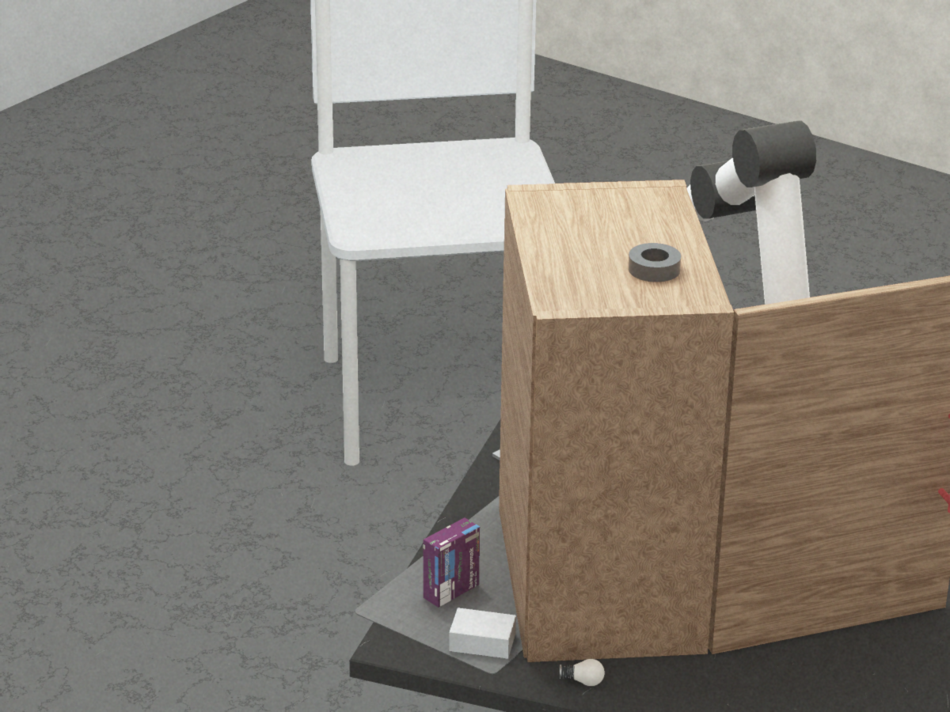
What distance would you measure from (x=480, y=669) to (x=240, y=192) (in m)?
2.680

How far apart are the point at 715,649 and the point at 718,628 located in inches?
1.20

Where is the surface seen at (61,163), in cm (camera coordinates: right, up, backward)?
(-96.8, 45.1, -538.9)

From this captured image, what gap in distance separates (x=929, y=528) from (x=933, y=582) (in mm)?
86

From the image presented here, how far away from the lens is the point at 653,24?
18.766 ft

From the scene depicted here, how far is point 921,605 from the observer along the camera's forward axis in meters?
2.847

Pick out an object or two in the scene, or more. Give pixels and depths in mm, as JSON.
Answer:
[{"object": "box", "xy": [451, 562], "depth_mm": 2838}]

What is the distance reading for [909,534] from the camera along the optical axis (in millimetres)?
2781

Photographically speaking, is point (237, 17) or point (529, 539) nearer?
point (529, 539)

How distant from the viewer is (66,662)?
12.366 ft

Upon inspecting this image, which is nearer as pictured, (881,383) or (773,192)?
(881,383)

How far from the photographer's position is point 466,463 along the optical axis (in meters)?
4.298

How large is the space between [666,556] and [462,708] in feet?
3.473

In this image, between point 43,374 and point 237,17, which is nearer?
point 43,374

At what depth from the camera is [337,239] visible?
160.54 inches

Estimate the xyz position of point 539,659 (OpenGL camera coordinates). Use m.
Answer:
(0.077, -0.364, -2.763)

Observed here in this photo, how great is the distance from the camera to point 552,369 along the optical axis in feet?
8.394

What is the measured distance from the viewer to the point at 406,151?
4.393 m
